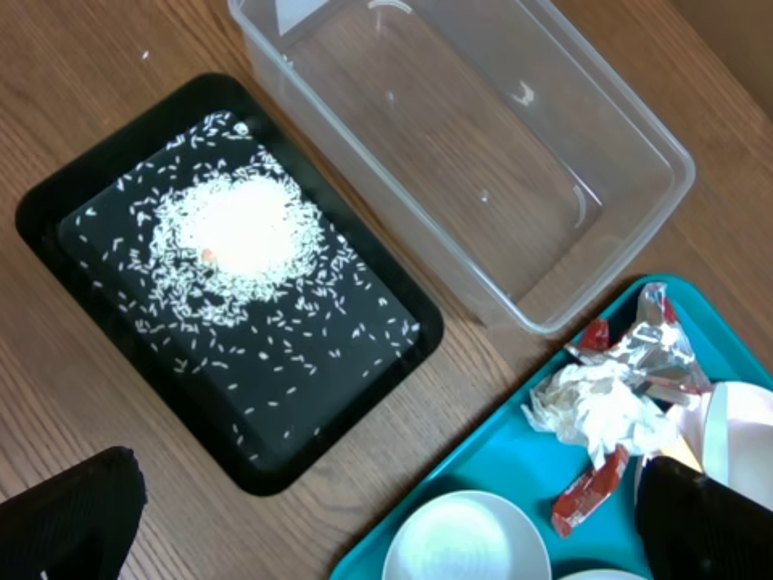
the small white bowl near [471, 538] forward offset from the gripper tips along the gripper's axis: 20.5 cm
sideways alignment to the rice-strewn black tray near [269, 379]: Left: 9.2 cm
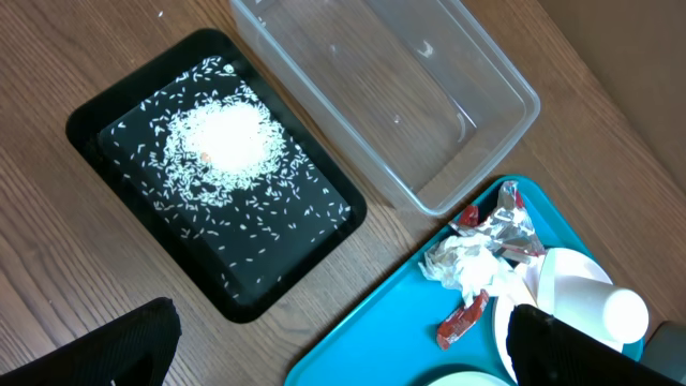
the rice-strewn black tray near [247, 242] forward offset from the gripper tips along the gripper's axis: 25.2 cm
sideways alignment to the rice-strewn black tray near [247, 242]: Left: 10.8 cm
